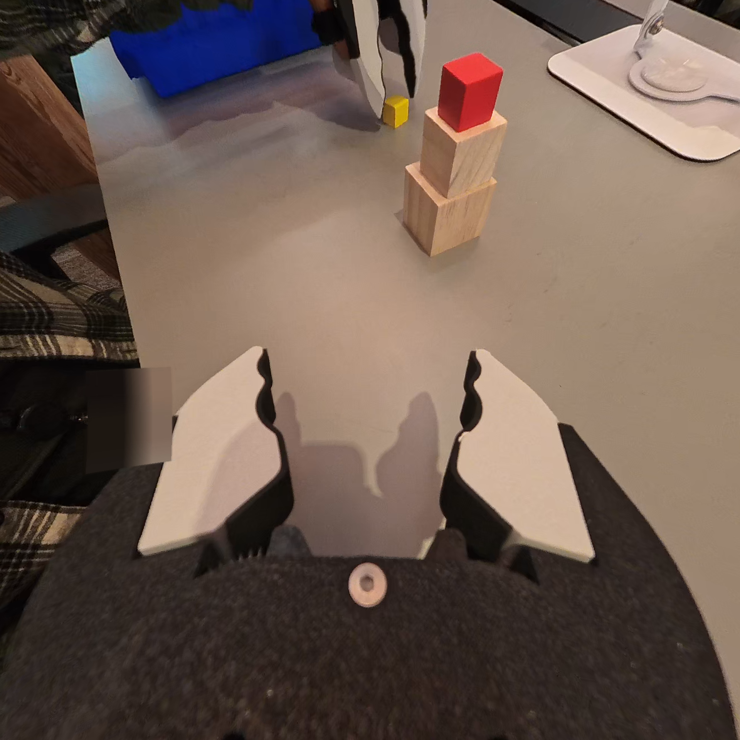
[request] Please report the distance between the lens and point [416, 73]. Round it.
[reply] Roughly 32 cm.
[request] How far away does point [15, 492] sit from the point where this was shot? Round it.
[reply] Somewhere near 23 cm.
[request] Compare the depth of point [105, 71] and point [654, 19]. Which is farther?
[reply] Point [105, 71], it's more distant.
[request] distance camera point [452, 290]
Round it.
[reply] 26 cm.
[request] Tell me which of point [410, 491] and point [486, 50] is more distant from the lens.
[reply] The farther one is point [486, 50].
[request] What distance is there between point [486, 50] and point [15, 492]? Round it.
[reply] They're about 67 cm apart.
